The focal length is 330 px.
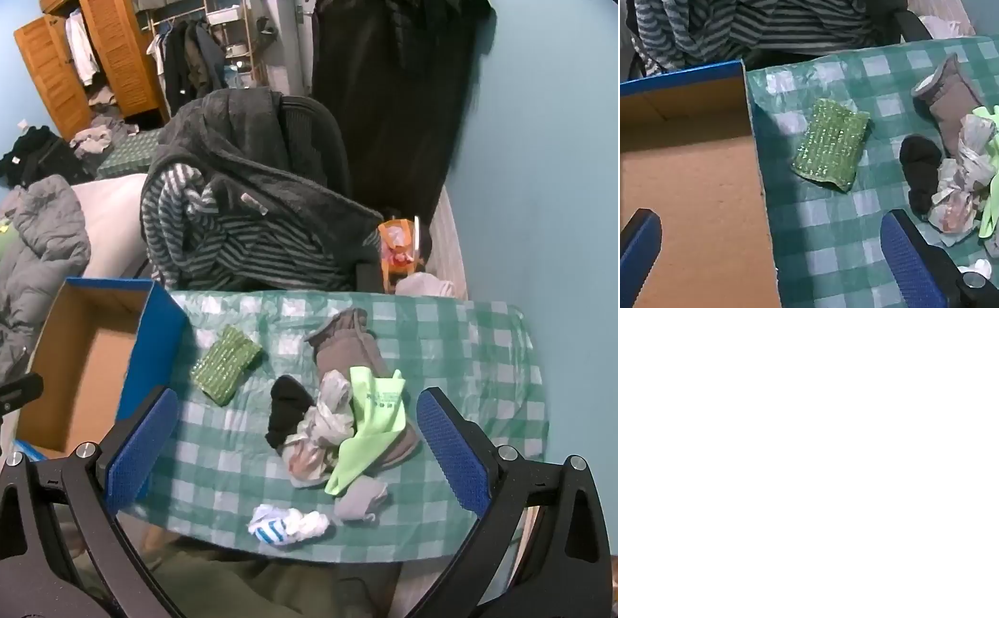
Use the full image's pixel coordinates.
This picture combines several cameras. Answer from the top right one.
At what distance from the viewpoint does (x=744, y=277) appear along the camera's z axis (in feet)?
1.207

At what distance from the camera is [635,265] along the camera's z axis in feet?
0.300

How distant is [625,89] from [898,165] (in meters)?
0.343

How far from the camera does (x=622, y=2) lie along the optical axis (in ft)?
3.359

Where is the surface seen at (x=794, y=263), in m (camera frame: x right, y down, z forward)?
(-0.015, 0.131, 0.376)

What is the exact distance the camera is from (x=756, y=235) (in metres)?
0.381

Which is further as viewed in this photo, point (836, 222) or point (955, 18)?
point (955, 18)

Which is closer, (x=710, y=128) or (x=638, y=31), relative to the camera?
(x=710, y=128)

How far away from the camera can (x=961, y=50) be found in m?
0.466

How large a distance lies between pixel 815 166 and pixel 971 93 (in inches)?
8.95

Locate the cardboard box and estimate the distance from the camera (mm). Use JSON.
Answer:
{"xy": [686, 191], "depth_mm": 391}

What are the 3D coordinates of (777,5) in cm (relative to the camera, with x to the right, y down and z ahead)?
(-5.5, -27.5, 56.0)

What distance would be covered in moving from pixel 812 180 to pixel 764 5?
1.156 feet

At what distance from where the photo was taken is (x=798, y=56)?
66.7 cm

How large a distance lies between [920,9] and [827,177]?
1021mm

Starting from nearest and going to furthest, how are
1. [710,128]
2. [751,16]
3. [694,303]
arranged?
1. [694,303]
2. [710,128]
3. [751,16]

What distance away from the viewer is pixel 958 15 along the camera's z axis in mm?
882

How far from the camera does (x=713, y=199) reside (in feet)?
1.280
